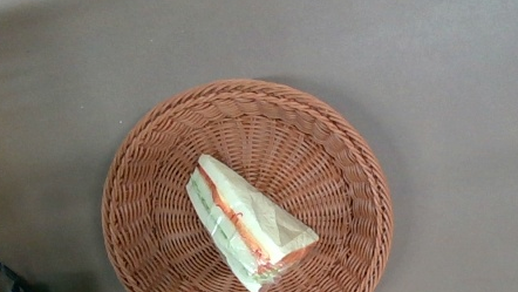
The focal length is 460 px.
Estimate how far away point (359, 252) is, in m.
0.488
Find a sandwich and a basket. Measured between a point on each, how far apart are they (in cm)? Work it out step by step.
Sandwich: pixel (251, 223), depth ≈ 40.8 cm
Basket: pixel (163, 149), depth ≈ 46.7 cm
Gap in the image plane ≈ 12.2 cm
Depth gap = 46.7 - 40.8 = 5.9 cm
Straight-line distance = sqrt(gap in the image plane^2 + depth gap^2) = sqrt(12.2^2 + 5.9^2) = 13.6 cm
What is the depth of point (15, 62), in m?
0.464
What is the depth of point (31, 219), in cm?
51.2
